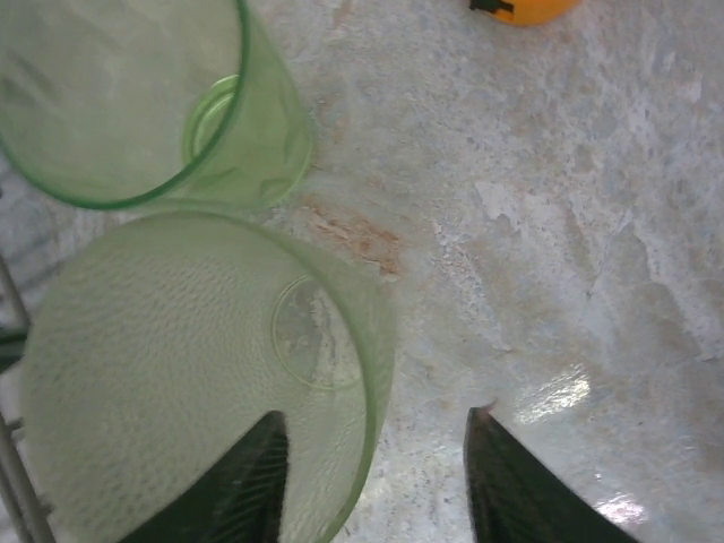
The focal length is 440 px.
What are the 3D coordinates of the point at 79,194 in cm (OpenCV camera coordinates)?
(-8.2, -2.2, 12.5)

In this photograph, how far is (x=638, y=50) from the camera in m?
0.178

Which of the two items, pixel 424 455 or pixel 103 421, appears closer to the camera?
pixel 103 421

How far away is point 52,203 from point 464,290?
213mm

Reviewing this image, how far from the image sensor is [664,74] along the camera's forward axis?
0.176 meters

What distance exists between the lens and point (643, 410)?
0.178 m

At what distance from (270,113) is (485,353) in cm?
12.7

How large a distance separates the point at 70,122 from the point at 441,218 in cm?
14.4

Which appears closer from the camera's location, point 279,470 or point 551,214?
point 279,470

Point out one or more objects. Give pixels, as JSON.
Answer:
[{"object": "orange tape measure", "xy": [520, 8]}]

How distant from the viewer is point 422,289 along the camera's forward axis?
0.194 metres

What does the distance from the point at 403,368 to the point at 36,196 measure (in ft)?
0.686

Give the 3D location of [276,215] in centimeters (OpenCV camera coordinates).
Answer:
(-4.2, -2.6, 20.6)

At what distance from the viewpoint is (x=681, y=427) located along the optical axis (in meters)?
0.175

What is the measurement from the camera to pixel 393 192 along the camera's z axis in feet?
0.642

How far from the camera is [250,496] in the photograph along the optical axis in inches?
2.70

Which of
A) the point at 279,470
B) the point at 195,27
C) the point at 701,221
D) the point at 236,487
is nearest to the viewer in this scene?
the point at 236,487

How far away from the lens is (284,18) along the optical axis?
8.07 inches
